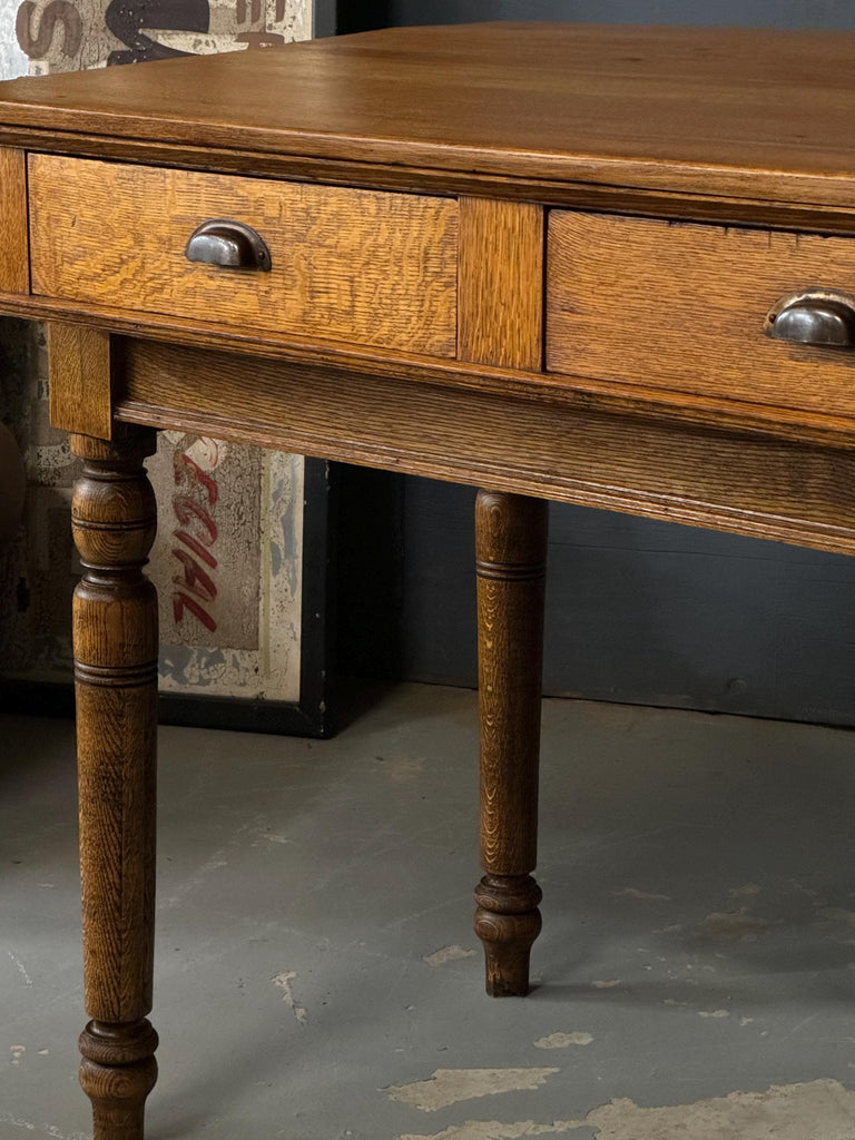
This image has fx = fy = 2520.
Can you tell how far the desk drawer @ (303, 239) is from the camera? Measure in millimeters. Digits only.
2030
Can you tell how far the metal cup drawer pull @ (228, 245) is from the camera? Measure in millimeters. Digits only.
2046
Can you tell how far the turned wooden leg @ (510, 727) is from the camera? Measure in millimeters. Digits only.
2695
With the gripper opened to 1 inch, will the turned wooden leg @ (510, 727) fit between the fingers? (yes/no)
no
